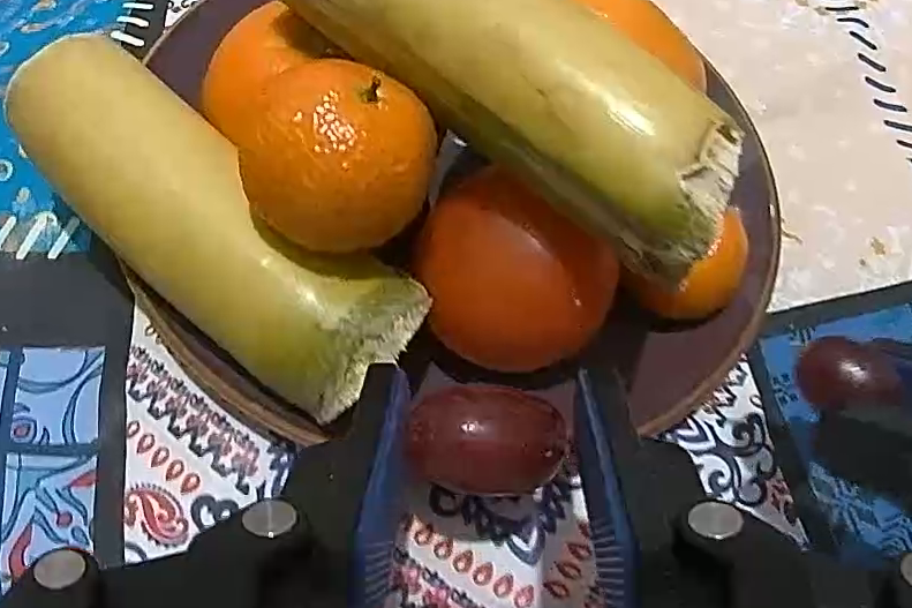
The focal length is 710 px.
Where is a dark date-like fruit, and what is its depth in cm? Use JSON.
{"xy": [479, 437], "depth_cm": 11.0}
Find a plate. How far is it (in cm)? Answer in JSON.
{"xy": [670, 365], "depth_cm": 17.1}
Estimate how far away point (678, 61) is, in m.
0.165
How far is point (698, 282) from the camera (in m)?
0.168
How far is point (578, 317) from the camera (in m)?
0.150
